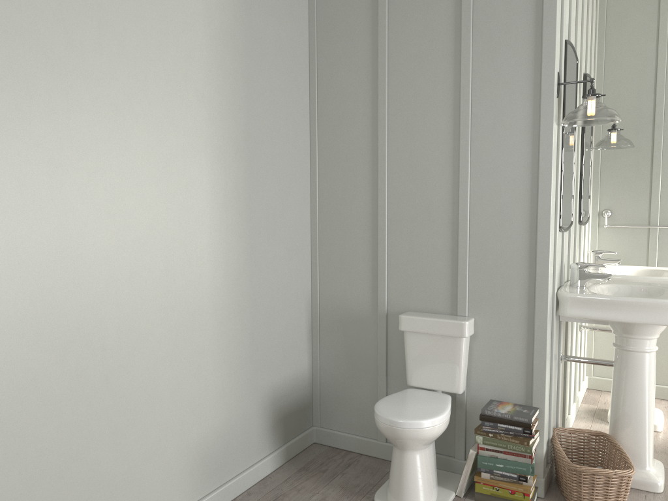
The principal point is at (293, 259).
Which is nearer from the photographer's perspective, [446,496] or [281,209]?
[446,496]

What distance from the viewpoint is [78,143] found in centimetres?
183

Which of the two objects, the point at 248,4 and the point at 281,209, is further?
the point at 281,209

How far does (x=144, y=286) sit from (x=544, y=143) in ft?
5.67

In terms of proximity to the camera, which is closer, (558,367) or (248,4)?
(248,4)

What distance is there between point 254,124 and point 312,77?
568 millimetres

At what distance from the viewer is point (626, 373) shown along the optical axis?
2.65 meters

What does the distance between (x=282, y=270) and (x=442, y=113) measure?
106 centimetres

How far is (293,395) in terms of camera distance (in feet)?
9.81

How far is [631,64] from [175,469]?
12.1 ft

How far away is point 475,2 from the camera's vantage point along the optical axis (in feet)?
8.30

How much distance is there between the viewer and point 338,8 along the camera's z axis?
9.45 feet

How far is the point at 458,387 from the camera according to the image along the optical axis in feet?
8.57

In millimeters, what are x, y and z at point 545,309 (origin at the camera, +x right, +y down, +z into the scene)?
(1082, 215, 2476)

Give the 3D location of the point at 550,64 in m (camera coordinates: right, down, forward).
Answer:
(1.06, -0.81, 2.38)

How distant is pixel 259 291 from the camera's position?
270cm

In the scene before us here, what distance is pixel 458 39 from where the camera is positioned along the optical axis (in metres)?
2.58

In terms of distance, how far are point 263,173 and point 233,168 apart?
0.23 meters

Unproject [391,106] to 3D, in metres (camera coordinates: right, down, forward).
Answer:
(0.47, -0.74, 2.78)

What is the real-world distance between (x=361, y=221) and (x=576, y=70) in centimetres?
131

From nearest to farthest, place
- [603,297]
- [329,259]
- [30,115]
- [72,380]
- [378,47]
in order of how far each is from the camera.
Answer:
[30,115]
[72,380]
[603,297]
[378,47]
[329,259]

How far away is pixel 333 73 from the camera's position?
115 inches

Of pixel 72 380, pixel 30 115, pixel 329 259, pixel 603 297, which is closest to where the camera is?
pixel 30 115
